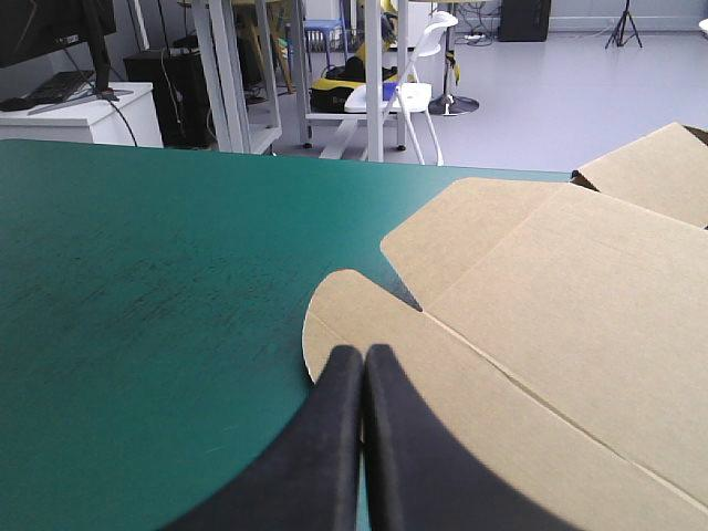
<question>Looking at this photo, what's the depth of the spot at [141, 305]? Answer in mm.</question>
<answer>about 502 millimeters</answer>
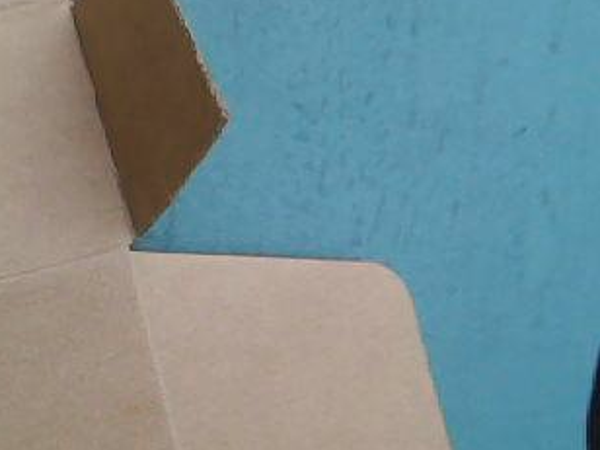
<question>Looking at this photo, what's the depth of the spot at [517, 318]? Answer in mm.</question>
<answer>about 385 millimeters</answer>
